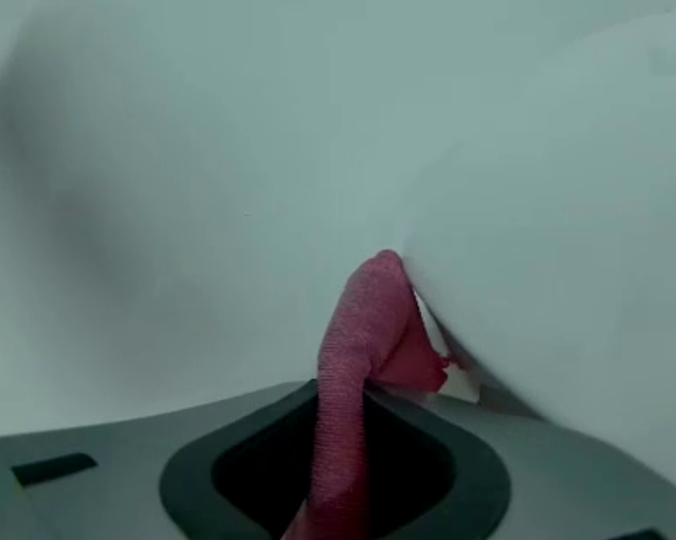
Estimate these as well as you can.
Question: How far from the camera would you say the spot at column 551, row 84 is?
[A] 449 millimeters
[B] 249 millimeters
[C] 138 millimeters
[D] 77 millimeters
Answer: [B]

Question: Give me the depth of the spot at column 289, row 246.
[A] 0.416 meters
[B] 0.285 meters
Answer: [B]

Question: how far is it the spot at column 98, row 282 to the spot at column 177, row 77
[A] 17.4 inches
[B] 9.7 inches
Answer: [B]

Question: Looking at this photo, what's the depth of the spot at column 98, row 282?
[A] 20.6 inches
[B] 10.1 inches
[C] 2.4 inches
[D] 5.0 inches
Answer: [B]

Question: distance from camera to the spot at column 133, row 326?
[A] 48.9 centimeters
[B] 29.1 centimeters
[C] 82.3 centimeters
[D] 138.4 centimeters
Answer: [B]

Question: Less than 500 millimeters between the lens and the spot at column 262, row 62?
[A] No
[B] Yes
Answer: [B]

